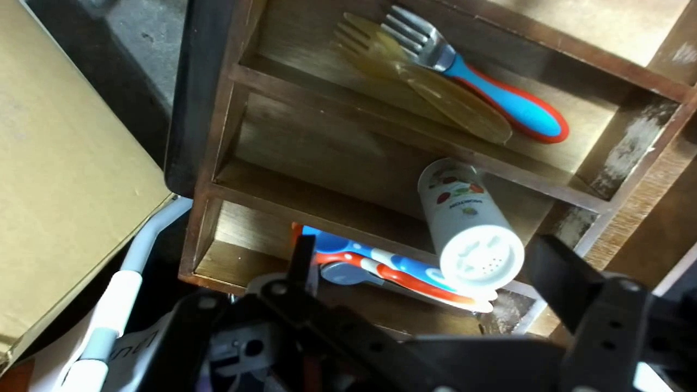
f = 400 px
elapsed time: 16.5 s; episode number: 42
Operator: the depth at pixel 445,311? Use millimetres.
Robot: That's 326 millimetres.
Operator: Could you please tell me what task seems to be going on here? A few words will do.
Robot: Handling a white shaker at a wooden organizer
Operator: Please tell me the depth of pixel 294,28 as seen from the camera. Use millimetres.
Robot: 232 millimetres.
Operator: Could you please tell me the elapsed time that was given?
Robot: 16.5 s
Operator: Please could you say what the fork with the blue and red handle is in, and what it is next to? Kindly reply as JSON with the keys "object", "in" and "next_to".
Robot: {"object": "fork with blue and red handle", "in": "wooden compartment tray", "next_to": "translucent yellowish fork"}
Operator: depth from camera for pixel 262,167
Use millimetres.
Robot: About 271 millimetres from the camera.
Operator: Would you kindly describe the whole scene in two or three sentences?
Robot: A wooden tray with several compartments holds forks, some colourful-handled items and a white container with a perforated top. Black gripper parts reach in from the bottom of the view. A tan, cardboard-like surface and a white-and-grey tube are visible on the left.
